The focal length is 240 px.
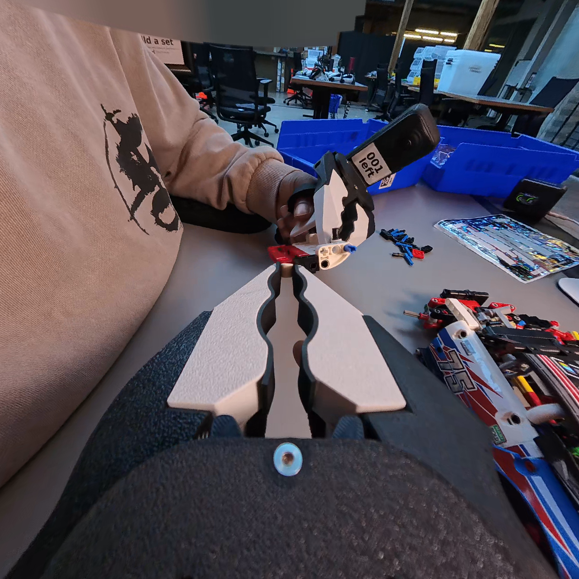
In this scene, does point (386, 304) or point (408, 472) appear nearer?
point (408, 472)

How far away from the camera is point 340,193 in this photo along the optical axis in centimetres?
21.6

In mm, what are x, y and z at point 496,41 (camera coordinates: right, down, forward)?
(4110, -4925, 4829)

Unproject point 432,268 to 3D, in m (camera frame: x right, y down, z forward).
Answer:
(0.200, -0.030, 0.339)

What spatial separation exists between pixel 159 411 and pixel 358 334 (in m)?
0.064

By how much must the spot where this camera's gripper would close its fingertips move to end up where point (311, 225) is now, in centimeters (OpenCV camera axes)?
(1.9, -4.2, 6.4)

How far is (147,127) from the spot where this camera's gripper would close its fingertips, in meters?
0.297

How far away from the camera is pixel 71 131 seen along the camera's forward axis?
18.8 cm

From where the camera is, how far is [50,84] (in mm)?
175

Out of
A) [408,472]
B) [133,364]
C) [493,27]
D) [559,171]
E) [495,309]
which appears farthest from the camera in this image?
[493,27]

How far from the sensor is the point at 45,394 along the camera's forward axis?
15.3 centimetres

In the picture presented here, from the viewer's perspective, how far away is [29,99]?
16.1 cm

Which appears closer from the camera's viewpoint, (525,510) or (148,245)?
(525,510)

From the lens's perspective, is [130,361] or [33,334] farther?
[130,361]

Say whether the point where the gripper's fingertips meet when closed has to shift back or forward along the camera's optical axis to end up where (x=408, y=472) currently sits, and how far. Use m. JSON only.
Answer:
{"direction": "back", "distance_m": 0.105}

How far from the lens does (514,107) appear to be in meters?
2.394

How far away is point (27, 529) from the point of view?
13.0 cm

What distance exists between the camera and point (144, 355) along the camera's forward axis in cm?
20.8

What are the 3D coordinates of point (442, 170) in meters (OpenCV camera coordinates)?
(0.336, -0.261, 0.532)

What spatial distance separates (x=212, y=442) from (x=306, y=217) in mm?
204

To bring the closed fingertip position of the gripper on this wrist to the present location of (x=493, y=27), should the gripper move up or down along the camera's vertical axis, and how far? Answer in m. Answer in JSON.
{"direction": "up", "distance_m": 5.145}

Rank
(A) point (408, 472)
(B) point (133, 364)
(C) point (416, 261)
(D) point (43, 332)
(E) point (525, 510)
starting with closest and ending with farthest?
(A) point (408, 472) → (E) point (525, 510) → (D) point (43, 332) → (B) point (133, 364) → (C) point (416, 261)

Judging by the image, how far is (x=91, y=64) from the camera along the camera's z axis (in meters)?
0.216

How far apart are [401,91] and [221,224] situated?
4813 mm

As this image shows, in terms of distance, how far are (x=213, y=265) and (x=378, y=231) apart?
0.269 metres

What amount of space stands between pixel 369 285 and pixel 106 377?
0.277 m

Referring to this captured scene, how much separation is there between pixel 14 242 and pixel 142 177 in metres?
0.152
